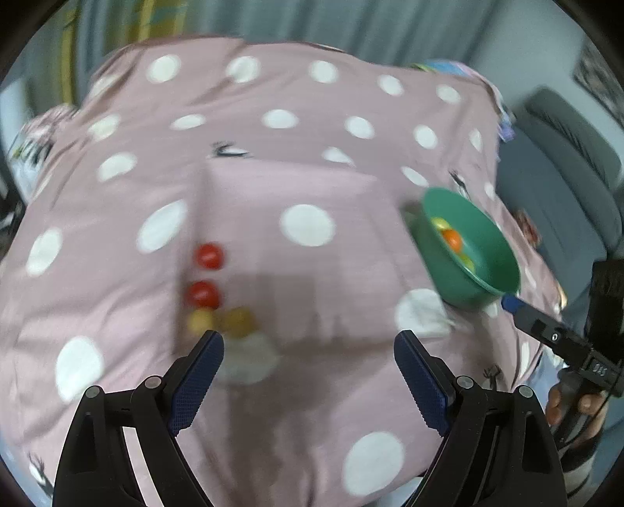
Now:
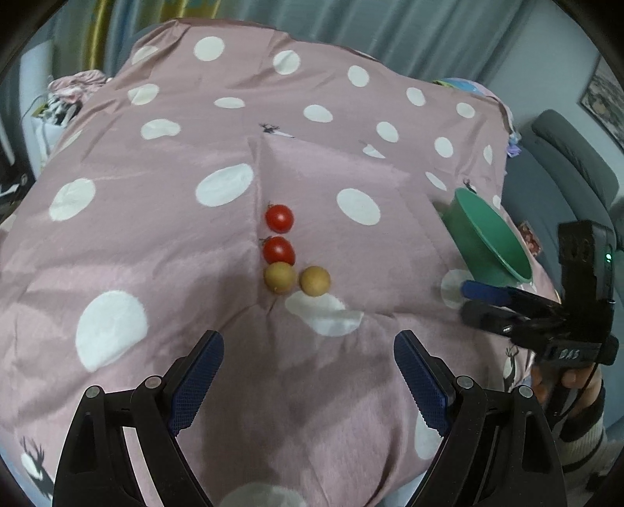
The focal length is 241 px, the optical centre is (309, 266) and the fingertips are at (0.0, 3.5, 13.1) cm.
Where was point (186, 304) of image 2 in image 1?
[126, 351]
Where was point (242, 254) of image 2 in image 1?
[166, 304]
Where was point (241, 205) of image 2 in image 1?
[173, 248]
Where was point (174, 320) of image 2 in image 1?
[119, 364]
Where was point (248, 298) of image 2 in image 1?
[169, 347]
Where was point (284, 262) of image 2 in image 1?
[206, 307]
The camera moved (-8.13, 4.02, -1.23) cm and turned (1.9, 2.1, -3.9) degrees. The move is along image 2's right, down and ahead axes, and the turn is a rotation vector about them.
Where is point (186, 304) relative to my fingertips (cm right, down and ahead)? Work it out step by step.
In image 1: (126, 351)
Lens distortion: too large to triangulate
Depth: about 16.3 cm
Right of the camera: about -9.3 cm
Down from the camera: about 2.9 cm
From the fingertips = (right, down, depth) - fingertips = (-9.3, 2.9, 16.3) - (0.0, 3.5, 13.1) = (-9.3, -0.6, 3.2) cm
Between the fingers? no
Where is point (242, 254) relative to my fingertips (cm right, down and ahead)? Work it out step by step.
In image 1: (166, 304)
Lens distortion: too large to triangulate
Depth: about 18.4 cm
Right of the camera: about -5.3 cm
Down from the camera: about -1.0 cm
From the fingertips = (right, down, depth) - fingertips = (-5.3, -1.0, 18.4) - (0.0, 3.5, 13.1) = (-5.3, -4.5, 5.3) cm
Between the fingers? no
